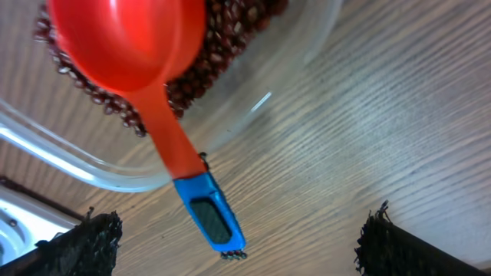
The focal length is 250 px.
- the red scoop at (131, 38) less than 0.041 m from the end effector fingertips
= no
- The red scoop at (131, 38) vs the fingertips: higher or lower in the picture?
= higher
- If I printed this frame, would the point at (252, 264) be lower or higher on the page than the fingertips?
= lower
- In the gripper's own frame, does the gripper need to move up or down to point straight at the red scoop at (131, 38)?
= up
